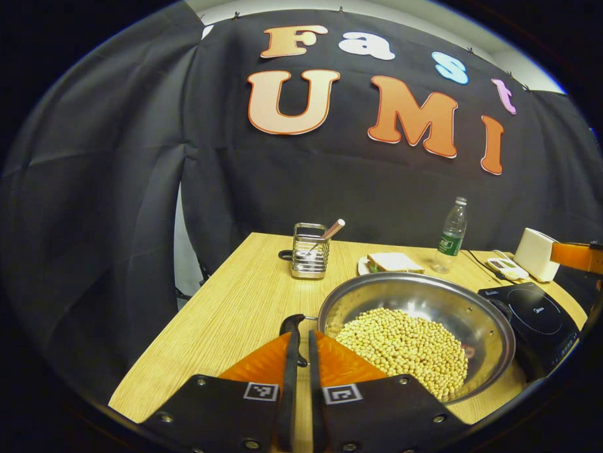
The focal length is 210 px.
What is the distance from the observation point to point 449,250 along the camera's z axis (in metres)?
0.43

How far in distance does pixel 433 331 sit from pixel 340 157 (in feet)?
2.01

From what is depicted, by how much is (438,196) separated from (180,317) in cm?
83.9

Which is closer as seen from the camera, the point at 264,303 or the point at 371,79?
the point at 264,303

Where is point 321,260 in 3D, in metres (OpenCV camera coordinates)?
(0.039, 0.076, 0.403)

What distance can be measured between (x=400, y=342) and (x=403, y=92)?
80.1 centimetres

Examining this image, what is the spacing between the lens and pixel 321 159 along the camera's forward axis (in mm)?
657

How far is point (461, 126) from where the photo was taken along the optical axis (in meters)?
0.51

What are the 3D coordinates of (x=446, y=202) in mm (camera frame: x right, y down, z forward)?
(542, -107, 639)

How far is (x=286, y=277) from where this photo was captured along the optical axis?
1.311 ft

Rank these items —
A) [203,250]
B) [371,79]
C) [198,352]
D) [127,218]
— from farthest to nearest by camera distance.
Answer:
[203,250] → [371,79] → [127,218] → [198,352]

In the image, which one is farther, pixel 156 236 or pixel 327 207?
pixel 327 207

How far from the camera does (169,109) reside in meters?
0.49

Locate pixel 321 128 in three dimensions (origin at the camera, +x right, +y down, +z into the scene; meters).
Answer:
(0.064, -0.367, 0.615)

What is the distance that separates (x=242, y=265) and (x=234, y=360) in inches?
9.72

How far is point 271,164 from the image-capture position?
0.69 metres

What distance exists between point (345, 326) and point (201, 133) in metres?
0.78

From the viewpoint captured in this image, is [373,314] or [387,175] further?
[387,175]

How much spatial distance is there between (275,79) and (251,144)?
11.43 inches

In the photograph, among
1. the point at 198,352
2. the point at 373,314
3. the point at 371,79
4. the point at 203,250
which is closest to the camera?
the point at 198,352

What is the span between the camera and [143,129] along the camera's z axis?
42.9 cm

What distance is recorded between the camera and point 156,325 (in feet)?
1.68

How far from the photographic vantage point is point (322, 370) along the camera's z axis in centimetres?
9.2
